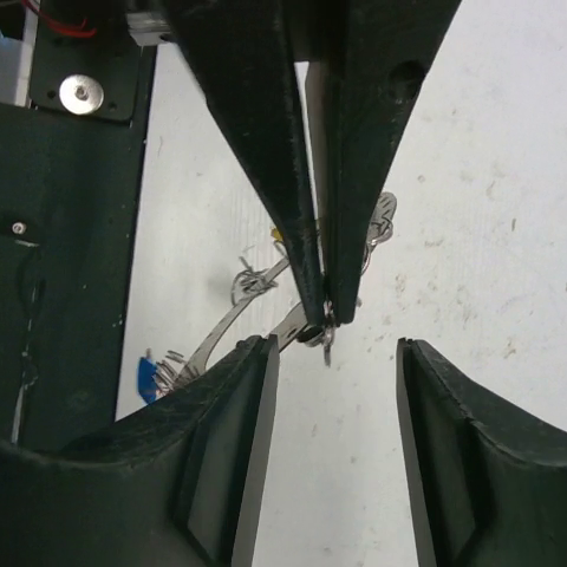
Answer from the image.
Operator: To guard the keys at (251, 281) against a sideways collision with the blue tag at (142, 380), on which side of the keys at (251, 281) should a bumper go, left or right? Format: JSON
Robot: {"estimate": "left"}
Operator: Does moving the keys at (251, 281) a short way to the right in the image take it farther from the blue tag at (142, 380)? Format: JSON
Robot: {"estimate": "yes"}
